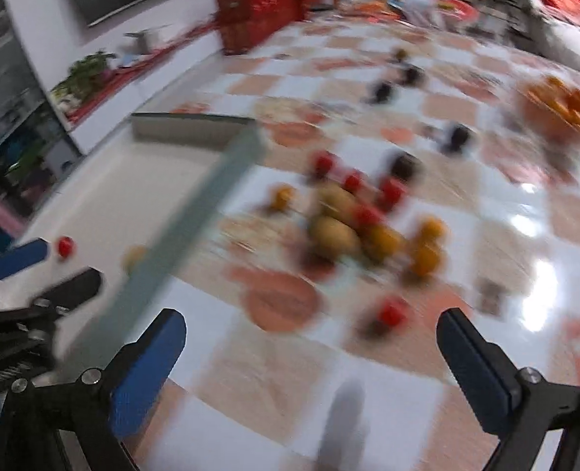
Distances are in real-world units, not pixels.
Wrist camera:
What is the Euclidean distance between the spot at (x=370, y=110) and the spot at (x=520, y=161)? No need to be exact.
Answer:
~6 inches
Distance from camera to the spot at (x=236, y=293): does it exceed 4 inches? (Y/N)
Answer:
Y
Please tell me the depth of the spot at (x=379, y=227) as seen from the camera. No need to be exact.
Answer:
~7 inches
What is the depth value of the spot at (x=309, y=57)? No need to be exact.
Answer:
~16 inches
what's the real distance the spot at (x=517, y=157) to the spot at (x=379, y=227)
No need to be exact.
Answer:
~7 inches
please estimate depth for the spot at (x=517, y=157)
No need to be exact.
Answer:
~9 inches
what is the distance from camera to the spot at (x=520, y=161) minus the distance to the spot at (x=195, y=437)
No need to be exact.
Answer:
~3 inches
